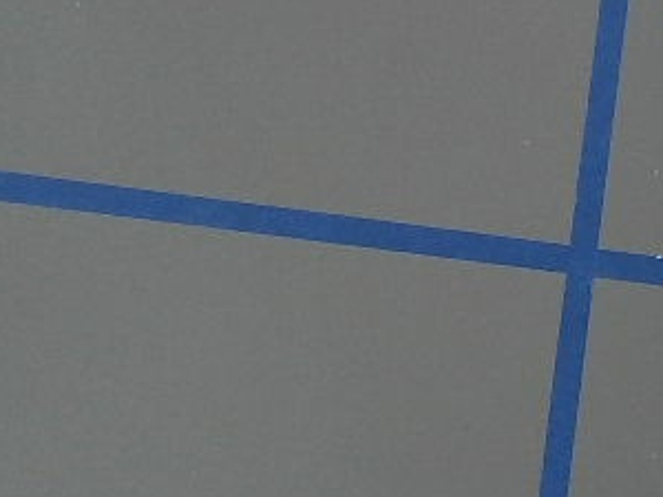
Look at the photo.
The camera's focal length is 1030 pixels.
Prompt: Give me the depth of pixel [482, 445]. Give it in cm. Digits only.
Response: 36.8

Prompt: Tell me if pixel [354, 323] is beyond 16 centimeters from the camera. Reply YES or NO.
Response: YES.

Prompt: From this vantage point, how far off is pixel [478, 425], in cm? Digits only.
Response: 36.7

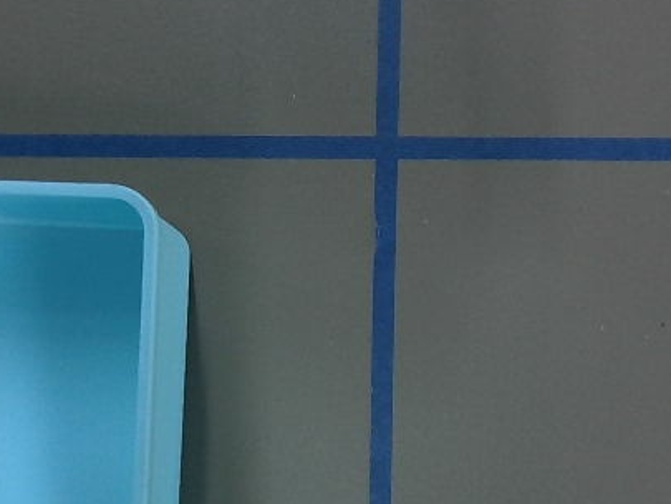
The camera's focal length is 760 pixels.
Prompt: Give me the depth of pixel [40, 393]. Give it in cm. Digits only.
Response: 35.0

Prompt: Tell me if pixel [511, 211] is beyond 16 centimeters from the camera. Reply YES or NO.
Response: YES.

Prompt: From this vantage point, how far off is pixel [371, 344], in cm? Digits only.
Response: 35.4

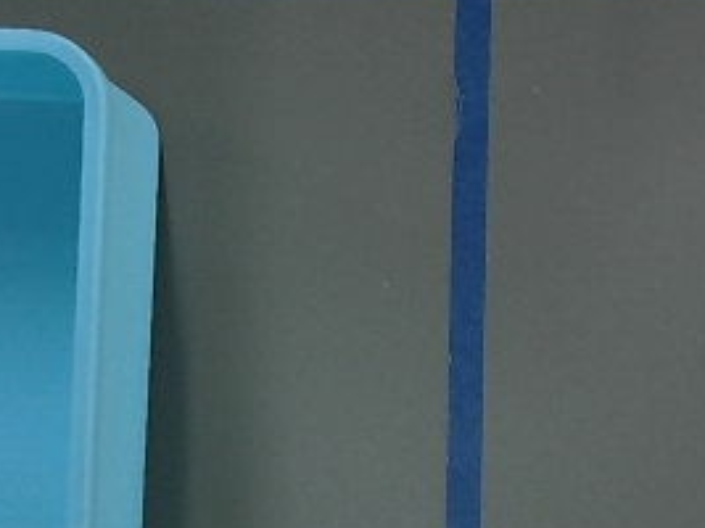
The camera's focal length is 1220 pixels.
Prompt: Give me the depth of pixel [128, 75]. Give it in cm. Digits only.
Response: 35.2

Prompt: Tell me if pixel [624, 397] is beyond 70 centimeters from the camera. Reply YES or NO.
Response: NO.

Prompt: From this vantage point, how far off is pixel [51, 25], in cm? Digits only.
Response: 35.2

